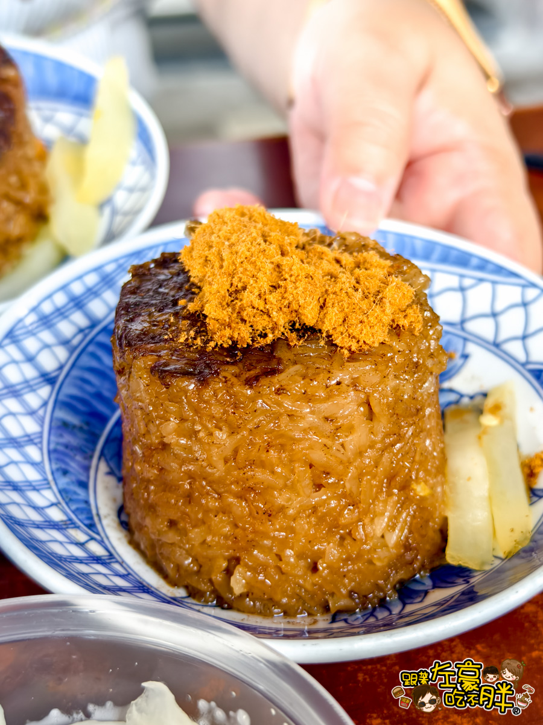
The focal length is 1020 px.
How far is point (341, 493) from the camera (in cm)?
19.7
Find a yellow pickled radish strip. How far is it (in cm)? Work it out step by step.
Position in the image: (505, 472)
Edges: (495, 388), (514, 552)
Size in the image = sqrt((514 - 495)^2 + (552 - 388)^2) = 165 px
Actual size: about 3.4 cm
Distance from the camera = focal length * actual size / size in the image = 1020 * 3.4 / 165 = 21.0 cm
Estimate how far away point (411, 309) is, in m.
0.197
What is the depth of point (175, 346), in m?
0.193
